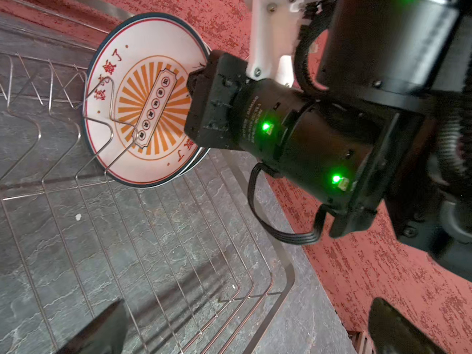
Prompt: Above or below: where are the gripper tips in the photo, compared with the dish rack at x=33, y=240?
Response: Below.

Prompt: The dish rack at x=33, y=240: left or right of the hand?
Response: Left.

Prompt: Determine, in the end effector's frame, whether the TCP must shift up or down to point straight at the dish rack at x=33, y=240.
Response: Down.

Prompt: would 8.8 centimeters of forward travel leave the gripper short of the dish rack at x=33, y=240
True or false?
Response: True.

